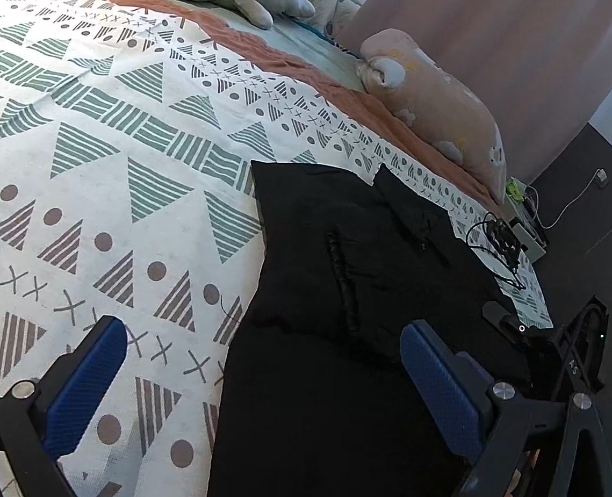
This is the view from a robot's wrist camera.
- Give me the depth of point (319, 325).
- 255 mm.
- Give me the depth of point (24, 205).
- 170 mm.
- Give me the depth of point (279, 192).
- 323 mm.
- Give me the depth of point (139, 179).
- 254 mm.
